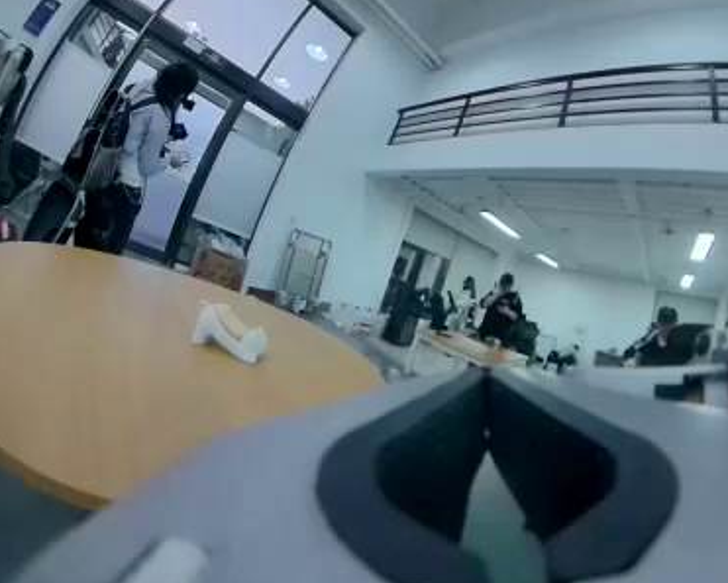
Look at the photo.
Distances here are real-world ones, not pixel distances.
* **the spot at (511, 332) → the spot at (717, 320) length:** 426 cm
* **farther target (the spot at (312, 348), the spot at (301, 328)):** The spot at (301, 328)
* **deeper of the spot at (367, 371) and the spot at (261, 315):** The spot at (261, 315)
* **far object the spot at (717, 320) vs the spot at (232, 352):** The spot at (717, 320)
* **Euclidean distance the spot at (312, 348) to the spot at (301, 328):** 24 cm
